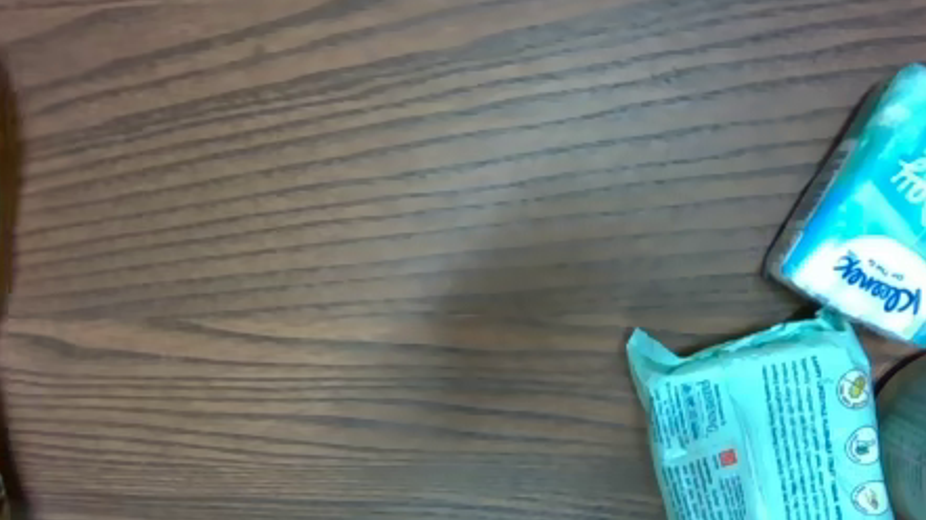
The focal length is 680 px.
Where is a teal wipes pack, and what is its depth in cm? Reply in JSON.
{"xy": [759, 407], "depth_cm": 21.8}
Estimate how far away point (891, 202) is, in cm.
20.8
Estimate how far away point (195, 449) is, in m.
0.275
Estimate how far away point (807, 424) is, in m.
0.217
